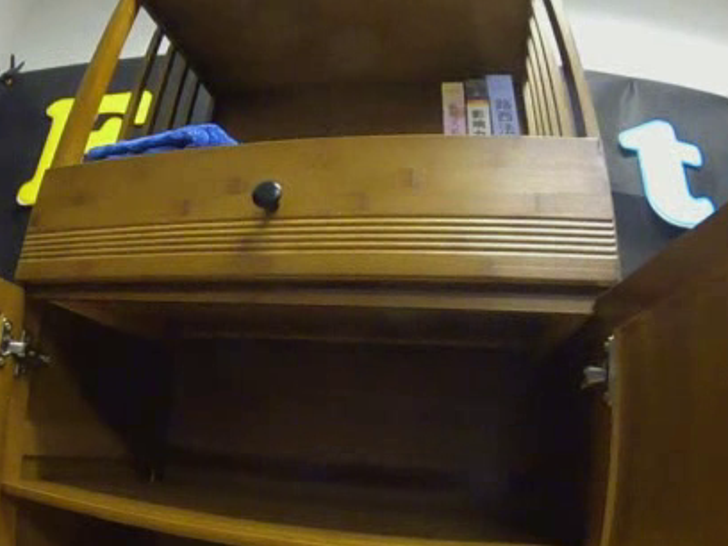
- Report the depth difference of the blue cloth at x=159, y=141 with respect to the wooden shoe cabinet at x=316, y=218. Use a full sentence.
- The extra depth of the blue cloth at x=159, y=141 over the wooden shoe cabinet at x=316, y=218 is 0.117m.
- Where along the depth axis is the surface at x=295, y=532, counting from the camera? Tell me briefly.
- The depth at the surface at x=295, y=532 is 0.414m.
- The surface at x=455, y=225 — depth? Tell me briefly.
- From the lens, the surface at x=455, y=225 is about 0.458m away.
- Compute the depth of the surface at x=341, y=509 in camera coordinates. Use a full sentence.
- In this image, the depth of the surface at x=341, y=509 is roughly 0.558m.
